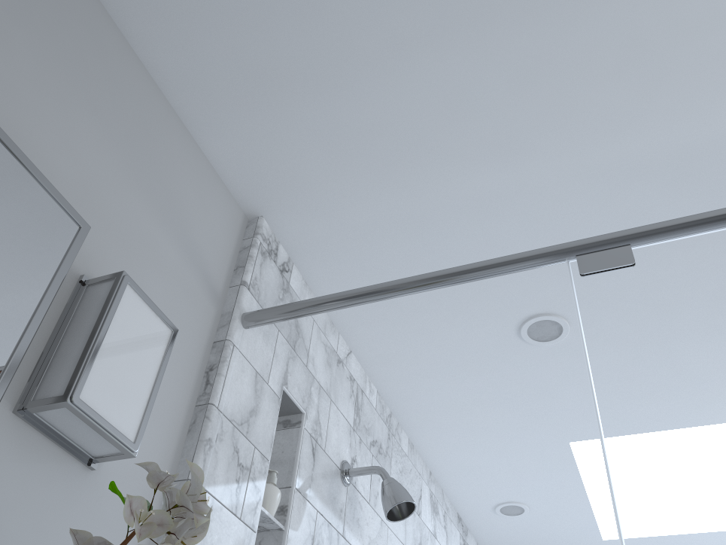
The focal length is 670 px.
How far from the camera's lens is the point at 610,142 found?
148 cm

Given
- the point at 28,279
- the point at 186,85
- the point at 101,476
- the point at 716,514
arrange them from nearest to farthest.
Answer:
the point at 28,279 → the point at 101,476 → the point at 186,85 → the point at 716,514

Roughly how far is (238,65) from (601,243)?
32.3 inches

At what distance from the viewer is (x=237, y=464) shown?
199 inches

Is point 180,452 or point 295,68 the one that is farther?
point 295,68

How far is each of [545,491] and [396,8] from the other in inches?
198

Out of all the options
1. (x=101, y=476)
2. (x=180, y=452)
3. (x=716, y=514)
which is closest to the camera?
(x=101, y=476)

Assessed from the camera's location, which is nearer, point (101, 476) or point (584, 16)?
point (101, 476)

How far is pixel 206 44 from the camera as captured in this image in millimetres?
1380

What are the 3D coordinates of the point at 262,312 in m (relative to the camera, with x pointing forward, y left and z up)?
(1.48, 0.22, -0.09)

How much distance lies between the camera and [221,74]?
1.43 meters

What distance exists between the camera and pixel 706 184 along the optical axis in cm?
154

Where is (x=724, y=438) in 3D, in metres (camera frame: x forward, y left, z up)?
(2.32, -1.25, -0.58)

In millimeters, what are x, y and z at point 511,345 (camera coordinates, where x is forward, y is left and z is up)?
(5640, -1258, -620)

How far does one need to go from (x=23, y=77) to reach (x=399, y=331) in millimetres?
5059

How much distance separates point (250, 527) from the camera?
4.72 m

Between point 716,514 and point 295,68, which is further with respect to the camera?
point 716,514

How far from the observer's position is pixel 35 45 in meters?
1.13

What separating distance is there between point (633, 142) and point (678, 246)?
4178 mm

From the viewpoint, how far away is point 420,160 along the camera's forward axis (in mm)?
1554

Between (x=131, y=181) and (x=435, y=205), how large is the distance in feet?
2.37

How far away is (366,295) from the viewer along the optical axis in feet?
4.60

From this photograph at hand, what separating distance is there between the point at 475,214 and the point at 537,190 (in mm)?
160
